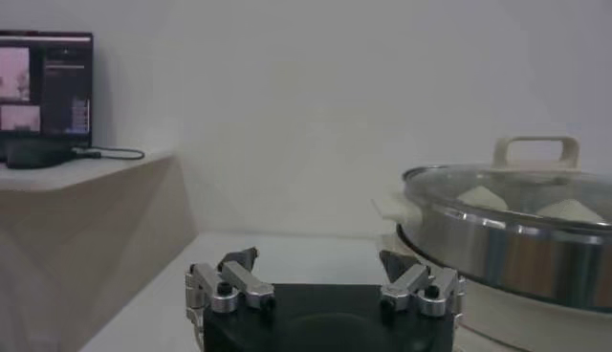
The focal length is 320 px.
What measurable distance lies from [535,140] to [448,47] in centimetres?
27.4

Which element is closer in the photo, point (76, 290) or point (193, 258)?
point (193, 258)

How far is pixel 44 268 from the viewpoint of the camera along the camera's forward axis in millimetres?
845

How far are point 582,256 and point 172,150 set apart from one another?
30.13 inches

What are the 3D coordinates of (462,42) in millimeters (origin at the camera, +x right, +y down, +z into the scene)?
(336, -292, 677)

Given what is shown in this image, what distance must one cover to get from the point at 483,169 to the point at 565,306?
10.31 inches

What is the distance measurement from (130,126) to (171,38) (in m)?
0.23

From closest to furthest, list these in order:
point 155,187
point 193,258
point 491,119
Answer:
point 193,258 < point 491,119 < point 155,187

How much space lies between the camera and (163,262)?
81.5cm

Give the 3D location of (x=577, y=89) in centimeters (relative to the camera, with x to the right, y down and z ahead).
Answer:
(57.5, -18.7, 66.4)

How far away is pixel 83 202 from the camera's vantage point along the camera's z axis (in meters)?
0.81

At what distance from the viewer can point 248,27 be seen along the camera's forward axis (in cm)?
70.7

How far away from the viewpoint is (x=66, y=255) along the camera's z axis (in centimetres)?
83.4

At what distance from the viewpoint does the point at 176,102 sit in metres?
0.75

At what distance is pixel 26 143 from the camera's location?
0.52 m

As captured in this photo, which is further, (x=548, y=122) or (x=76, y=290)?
(x=76, y=290)

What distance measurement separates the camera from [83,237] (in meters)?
0.82

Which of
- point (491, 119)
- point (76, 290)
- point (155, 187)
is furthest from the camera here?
point (76, 290)

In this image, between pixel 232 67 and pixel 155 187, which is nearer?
pixel 232 67

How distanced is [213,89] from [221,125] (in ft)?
0.28

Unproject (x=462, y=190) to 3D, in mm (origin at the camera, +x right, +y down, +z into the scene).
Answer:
(234, 20, 473)

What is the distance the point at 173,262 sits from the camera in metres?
0.63

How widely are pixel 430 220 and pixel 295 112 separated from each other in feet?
1.54
